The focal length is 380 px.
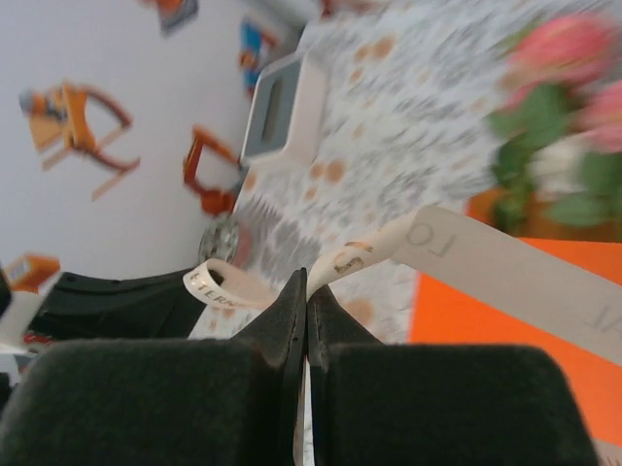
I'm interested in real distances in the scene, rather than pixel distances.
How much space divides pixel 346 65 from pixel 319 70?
0.150 ft

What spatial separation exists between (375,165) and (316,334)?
1.543ft

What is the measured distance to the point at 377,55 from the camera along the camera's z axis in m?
0.586

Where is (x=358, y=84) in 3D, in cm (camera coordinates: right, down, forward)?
(7.1, -23.1, 59.9)

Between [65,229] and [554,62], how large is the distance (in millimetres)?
705

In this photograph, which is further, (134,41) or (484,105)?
(134,41)

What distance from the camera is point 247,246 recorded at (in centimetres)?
66.8

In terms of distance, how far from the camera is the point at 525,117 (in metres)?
0.343

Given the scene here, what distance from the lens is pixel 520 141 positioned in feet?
1.165

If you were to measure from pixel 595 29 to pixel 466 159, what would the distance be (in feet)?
0.547

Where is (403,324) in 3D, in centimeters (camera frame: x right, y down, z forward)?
(10.5, 10.8, 44.3)

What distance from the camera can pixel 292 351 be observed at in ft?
0.242

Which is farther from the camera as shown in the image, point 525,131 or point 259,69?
point 259,69

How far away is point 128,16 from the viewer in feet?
1.993

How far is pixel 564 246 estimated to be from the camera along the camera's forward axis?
0.304m

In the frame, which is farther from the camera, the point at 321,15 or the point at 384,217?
the point at 321,15

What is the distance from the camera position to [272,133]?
0.621 meters

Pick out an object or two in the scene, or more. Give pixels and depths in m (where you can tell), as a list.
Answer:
- ribbon [486, 257]
- screen [282, 107]: 0.622 m
